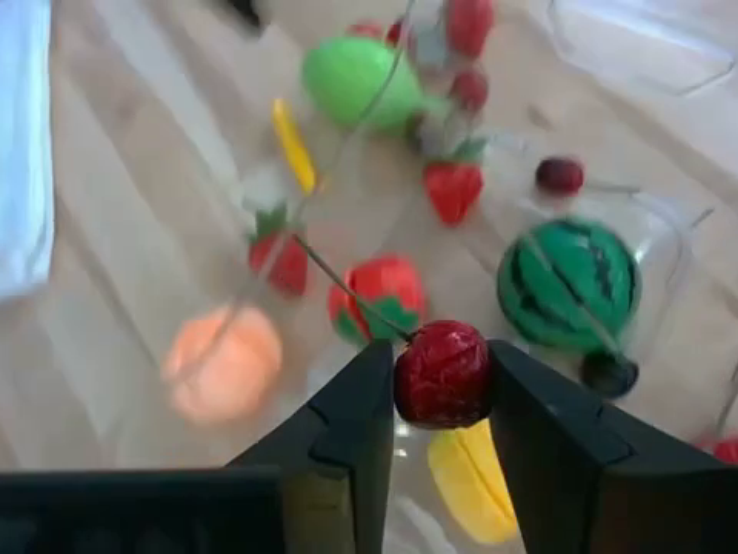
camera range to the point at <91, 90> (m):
0.360
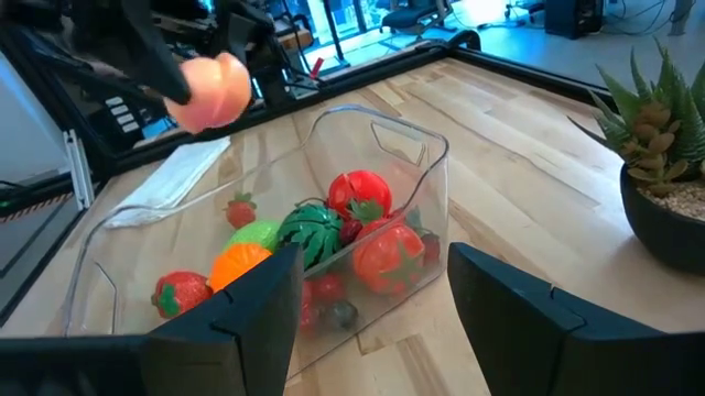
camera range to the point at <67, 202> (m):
0.655
